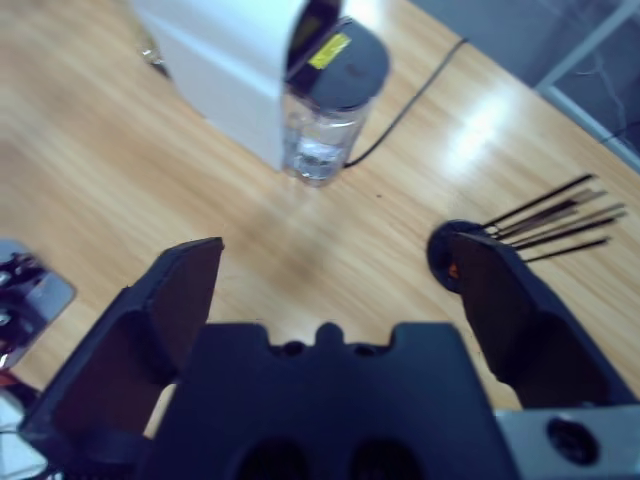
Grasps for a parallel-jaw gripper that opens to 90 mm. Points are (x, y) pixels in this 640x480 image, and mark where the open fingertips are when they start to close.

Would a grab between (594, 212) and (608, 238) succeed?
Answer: No

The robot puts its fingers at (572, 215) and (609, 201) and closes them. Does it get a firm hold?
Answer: No

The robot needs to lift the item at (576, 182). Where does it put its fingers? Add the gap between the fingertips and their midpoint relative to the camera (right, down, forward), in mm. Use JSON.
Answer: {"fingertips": [[559, 175], [572, 201]], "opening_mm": 28, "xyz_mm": [227, -63, 281]}

